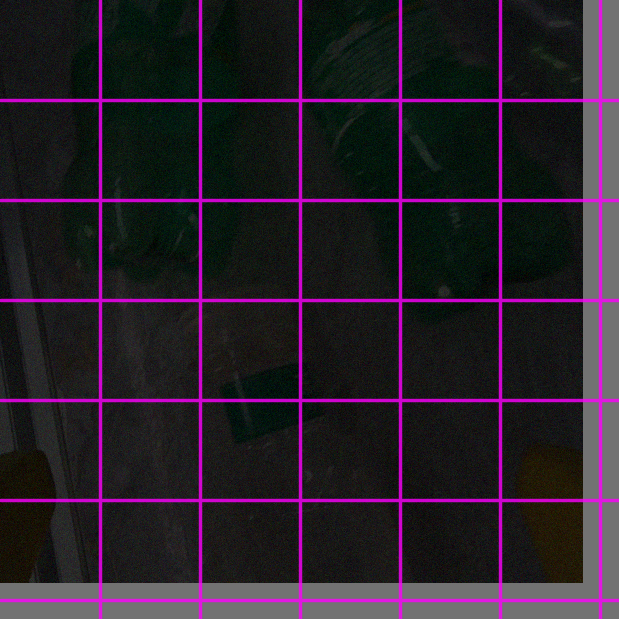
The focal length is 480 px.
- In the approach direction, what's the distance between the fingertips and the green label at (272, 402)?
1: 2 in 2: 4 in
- 1
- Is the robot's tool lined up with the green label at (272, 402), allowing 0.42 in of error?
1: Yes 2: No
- 2
